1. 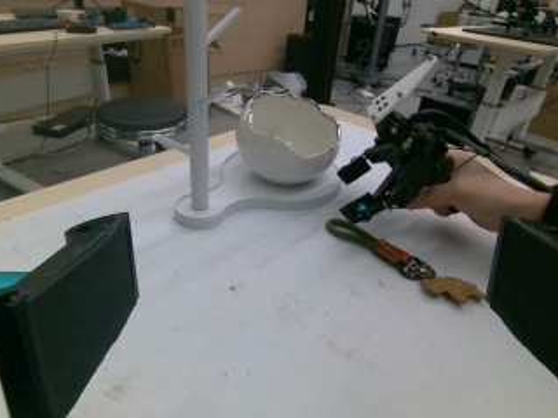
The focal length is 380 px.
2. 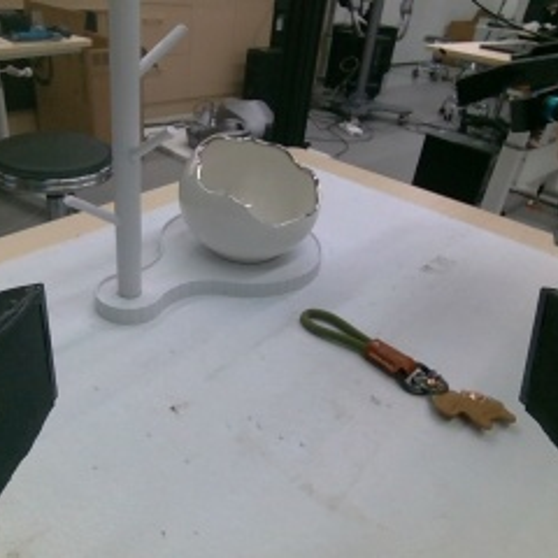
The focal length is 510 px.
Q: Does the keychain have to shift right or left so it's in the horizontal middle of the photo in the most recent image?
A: left
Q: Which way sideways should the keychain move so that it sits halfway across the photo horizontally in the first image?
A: left
